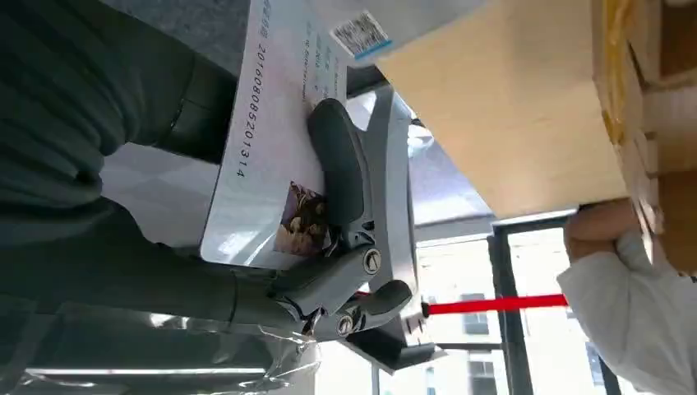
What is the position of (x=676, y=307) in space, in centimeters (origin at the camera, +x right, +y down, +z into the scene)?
(55.7, 18.2, 60.0)

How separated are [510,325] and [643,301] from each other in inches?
101.20

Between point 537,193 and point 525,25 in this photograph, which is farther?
point 537,193

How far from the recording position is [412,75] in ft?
0.81

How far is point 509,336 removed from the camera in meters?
2.89

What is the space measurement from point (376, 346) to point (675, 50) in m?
1.00

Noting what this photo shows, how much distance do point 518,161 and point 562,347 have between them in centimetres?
305.2

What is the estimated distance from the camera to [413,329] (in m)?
1.17

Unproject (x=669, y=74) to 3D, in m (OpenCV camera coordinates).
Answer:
(0.115, -0.045, 0.127)

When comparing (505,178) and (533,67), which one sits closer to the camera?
(533,67)

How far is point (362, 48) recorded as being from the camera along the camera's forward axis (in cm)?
18.0

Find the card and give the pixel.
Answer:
(272, 157)

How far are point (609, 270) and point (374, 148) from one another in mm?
845

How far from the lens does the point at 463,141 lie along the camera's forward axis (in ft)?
1.11

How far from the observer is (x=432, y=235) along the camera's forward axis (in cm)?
326.7

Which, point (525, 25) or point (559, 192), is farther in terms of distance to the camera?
point (559, 192)

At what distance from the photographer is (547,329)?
2.85 metres

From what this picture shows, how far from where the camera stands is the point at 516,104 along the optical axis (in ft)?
0.93
